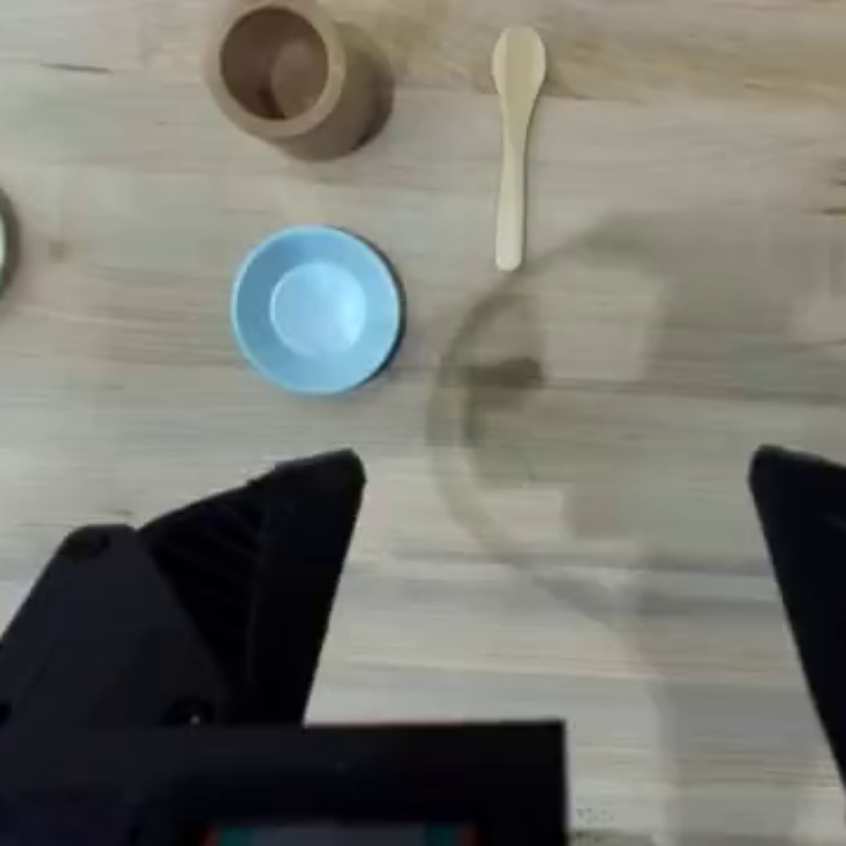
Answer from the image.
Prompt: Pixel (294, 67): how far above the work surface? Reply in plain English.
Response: Pixel (294, 67) is 1.5 cm above the work surface.

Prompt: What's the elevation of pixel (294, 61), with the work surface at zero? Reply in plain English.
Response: Relative to the work surface, the height of pixel (294, 61) is 1.7 cm.

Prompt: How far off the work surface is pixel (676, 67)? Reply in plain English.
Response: Relative to the work surface, the height of pixel (676, 67) is 0.0 cm.

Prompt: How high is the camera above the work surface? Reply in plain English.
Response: The lens's height over the work surface is 41.5 cm.

